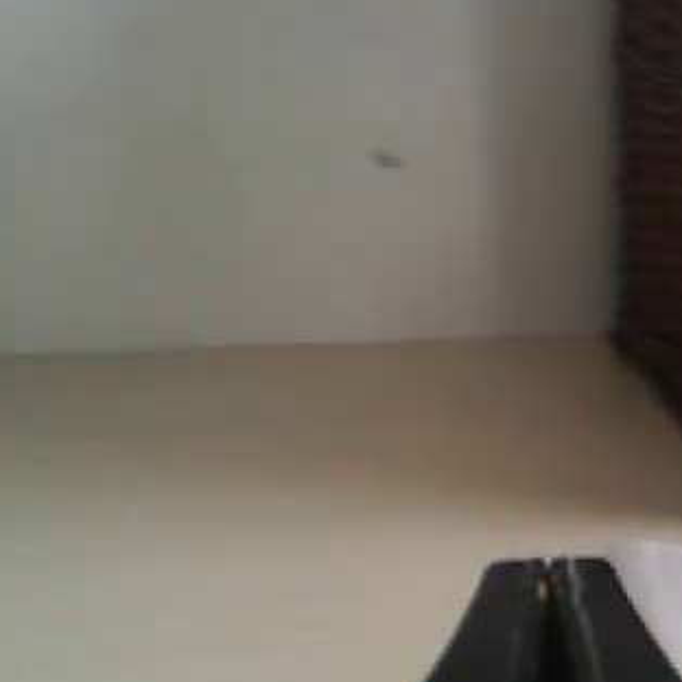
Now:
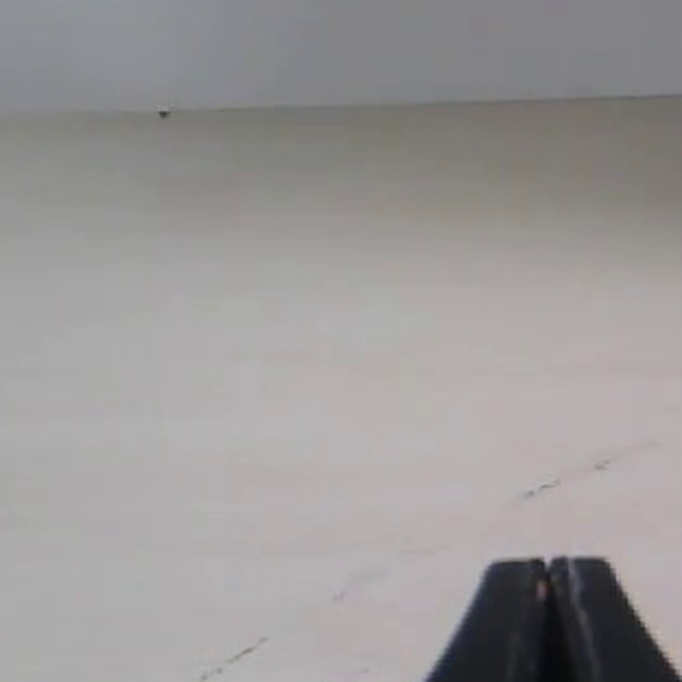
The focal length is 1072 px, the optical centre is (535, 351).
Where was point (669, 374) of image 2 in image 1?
[254, 650]
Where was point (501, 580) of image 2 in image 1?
on the gripper
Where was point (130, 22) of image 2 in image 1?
out of view
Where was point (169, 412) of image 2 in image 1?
out of view
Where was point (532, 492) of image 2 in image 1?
out of view
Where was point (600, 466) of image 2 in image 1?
out of view
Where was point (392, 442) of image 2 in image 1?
out of view
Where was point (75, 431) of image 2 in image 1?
out of view
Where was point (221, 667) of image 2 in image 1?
out of view
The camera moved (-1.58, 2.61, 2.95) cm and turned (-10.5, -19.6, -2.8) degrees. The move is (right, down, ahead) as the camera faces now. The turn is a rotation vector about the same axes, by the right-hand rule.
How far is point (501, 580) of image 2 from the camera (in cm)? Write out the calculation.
Match in image 1: it moves with the camera, so can't triangulate
Estimated depth: about 10.9 cm
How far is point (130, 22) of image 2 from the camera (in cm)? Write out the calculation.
Match in image 1: out of view, so can't triangulate
Estimated depth: about 65.3 cm
